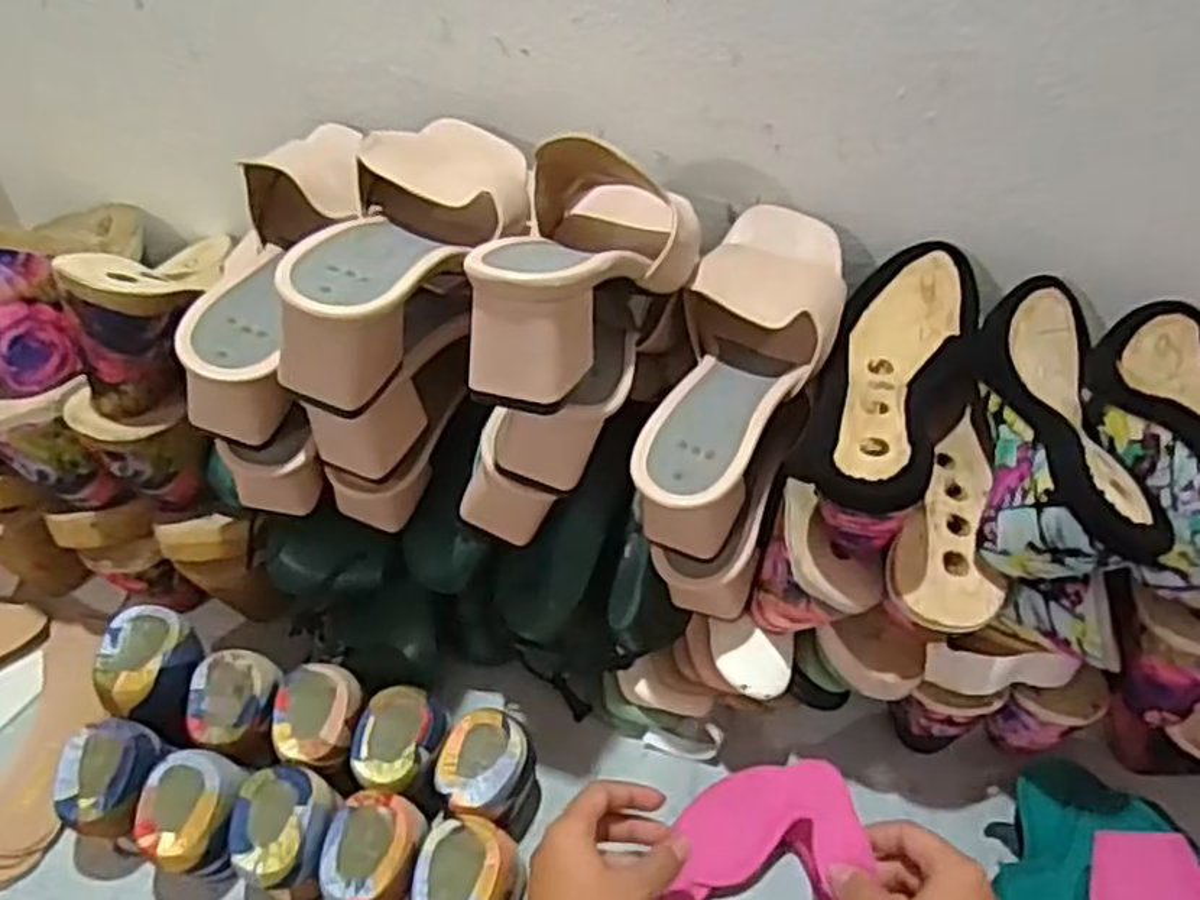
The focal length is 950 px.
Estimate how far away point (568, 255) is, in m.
0.45
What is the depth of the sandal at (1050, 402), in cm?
52.4
